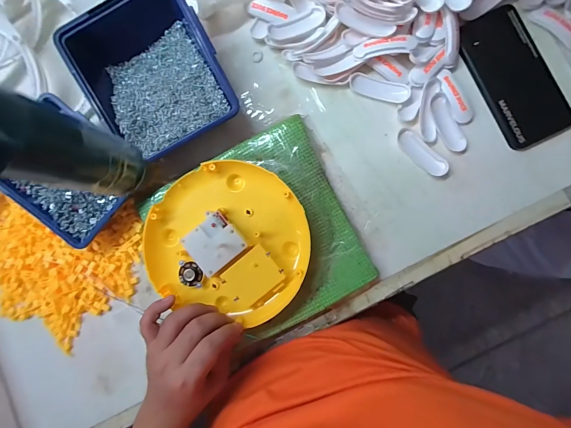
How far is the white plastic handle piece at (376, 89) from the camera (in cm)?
37.5
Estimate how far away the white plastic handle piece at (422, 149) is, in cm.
37.6
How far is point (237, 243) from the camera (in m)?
0.343
